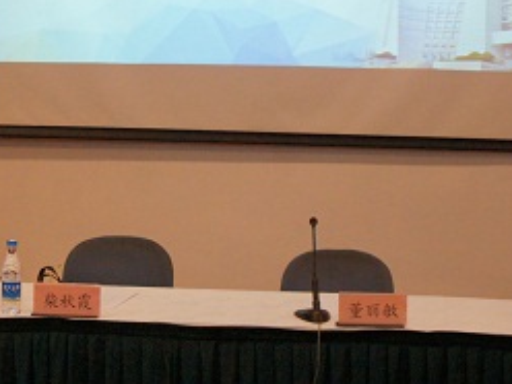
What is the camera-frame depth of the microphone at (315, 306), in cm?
842.8
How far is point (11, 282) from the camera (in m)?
8.381
